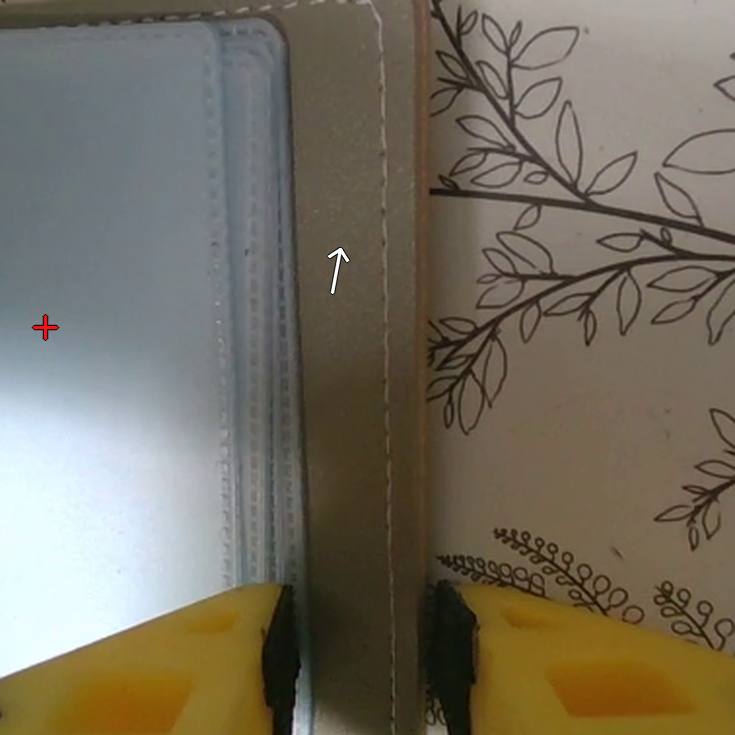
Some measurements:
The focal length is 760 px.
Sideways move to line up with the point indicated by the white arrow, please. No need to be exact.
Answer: Approximately 3 mm left.
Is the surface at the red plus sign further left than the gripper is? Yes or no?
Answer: Yes.
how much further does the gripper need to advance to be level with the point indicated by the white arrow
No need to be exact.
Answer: 8 mm or so.
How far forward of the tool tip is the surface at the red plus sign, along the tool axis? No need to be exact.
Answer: Estimated 14 mm.
